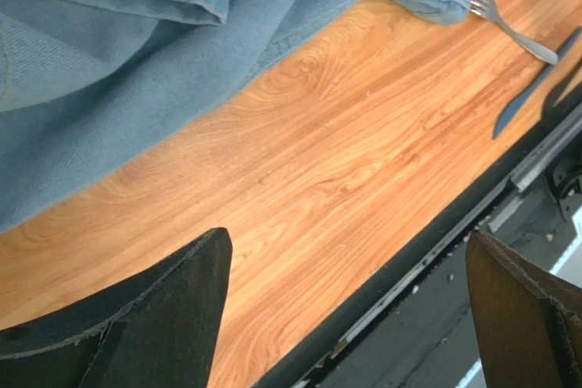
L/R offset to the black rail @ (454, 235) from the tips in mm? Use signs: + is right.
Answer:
+91
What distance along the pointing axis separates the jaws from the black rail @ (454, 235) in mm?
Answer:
171
